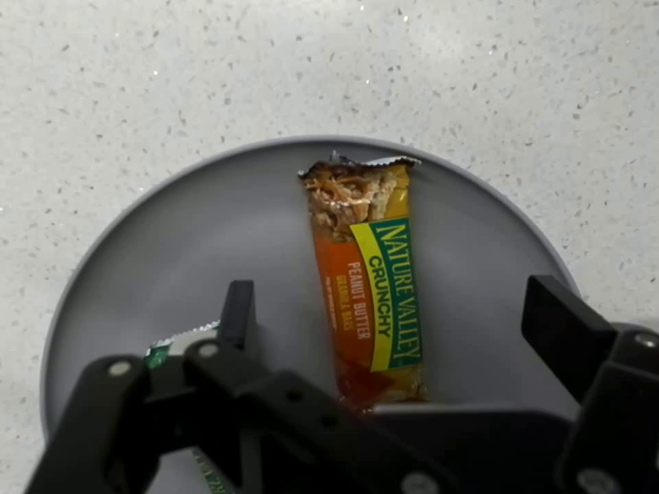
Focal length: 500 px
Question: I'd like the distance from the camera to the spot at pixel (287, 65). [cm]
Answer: 22.0 centimetres

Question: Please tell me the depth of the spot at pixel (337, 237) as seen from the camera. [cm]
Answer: 21.7 centimetres

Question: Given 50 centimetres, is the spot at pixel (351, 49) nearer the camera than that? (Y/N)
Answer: Y

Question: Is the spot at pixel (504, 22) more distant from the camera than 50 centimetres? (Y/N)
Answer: N

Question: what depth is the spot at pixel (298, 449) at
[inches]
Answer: 3.2 inches

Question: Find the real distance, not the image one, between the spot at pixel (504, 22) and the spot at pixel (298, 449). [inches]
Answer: 8.2 inches

